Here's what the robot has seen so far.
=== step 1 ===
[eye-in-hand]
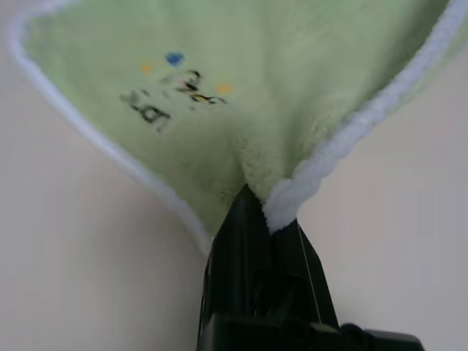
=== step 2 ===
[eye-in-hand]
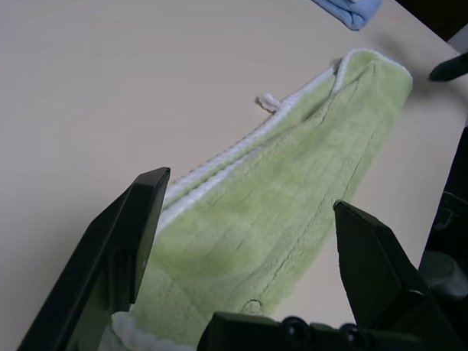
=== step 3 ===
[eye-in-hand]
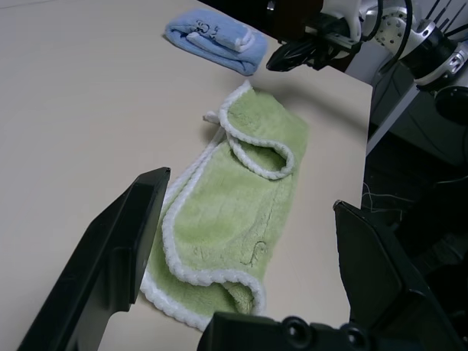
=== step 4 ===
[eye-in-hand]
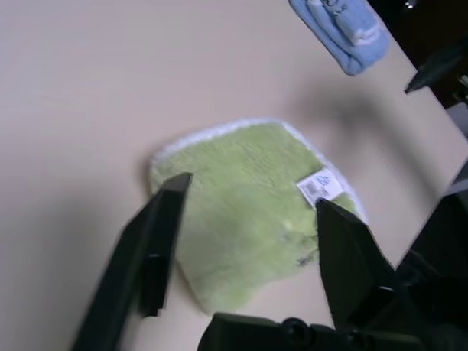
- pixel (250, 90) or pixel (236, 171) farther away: pixel (250, 90)
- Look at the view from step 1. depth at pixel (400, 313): 13.0 cm
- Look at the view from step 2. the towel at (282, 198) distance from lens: 25.7 cm
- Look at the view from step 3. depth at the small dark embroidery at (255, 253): 24.2 cm
